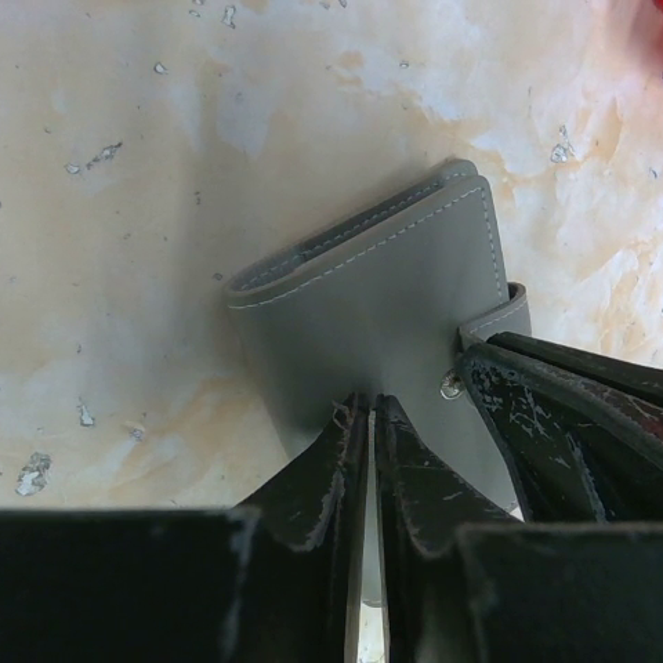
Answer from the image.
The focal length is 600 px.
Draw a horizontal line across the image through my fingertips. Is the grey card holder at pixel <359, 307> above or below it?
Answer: Above.
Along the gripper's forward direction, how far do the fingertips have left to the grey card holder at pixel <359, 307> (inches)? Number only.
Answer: 0.5
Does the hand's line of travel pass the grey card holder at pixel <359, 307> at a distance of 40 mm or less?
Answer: Yes.
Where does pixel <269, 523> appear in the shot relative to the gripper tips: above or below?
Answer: Below.
